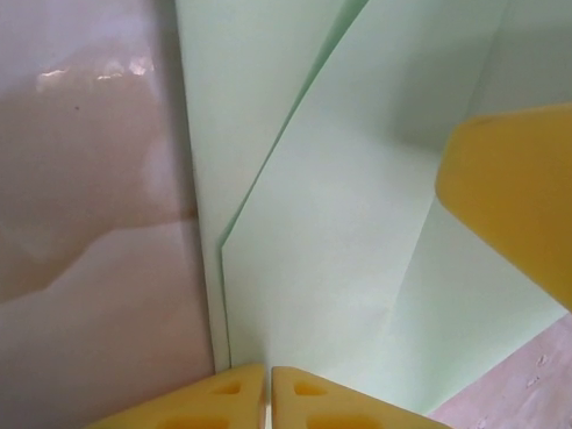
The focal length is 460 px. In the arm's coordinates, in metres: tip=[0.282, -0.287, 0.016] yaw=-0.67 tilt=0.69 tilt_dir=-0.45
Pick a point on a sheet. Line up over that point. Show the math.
Sheet: at (343, 230)
Going straight down, the gripper lands at: (261, 381)
Offset right in the picture ≈ 0.023 m
Offset up in the picture ≈ 0.029 m
Picture right, in the arm's axes = (cos(yaw), sin(yaw)) = (cos(-0.67), sin(-0.67)) = (0.784, -0.621)
Picture up, in the arm's axes = (-sin(yaw), cos(yaw)) = (0.621, 0.784)
Move = offset right * picture right + offset up * picture up = 0.023 * (0.784, -0.621) + 0.029 * (0.621, 0.784) = (0.036, 0.008) m
New position = tip + move = (0.282, -0.287) + (0.036, 0.008) = (0.318, -0.279) m
Length of the move = sqrt(0.036^2 + 0.008^2) = 0.037 m
Lined up already (within 0.02 m)? 0.037 >= 0.02, so no
